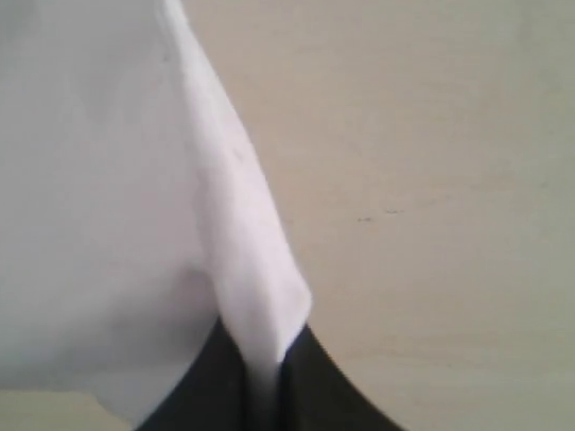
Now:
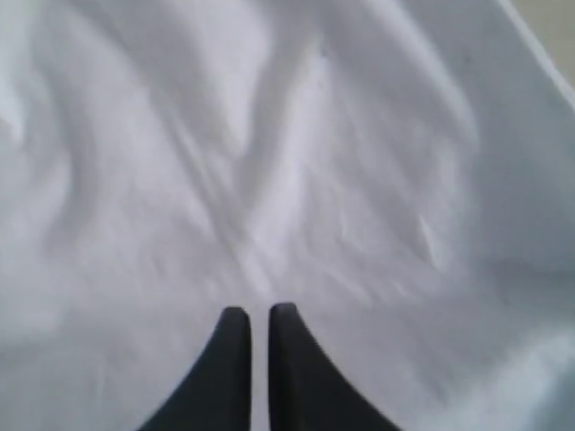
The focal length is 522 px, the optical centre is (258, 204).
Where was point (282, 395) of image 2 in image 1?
on the gripper
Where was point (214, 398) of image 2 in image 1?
on the gripper
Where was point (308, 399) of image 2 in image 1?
on the gripper
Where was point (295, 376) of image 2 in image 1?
on the gripper
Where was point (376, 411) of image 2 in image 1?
on the gripper
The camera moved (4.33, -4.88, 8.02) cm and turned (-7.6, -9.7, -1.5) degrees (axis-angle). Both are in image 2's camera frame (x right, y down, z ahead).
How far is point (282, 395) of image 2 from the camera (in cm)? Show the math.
In image 1: it moves with the camera, so can't triangulate
Depth ≈ 8.3 cm
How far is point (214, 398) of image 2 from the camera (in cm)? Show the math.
In image 1: it moves with the camera, so can't triangulate
Depth ≈ 7.9 cm
